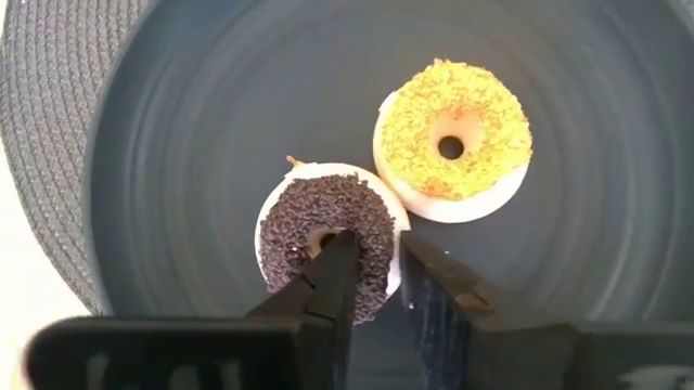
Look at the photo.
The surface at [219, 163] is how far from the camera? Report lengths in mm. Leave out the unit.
133

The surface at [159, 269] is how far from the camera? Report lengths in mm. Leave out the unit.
125

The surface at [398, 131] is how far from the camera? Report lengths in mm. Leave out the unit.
104

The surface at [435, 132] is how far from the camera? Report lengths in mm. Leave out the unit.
106

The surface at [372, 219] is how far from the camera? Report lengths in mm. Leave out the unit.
106

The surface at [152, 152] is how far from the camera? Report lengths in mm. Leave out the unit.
130

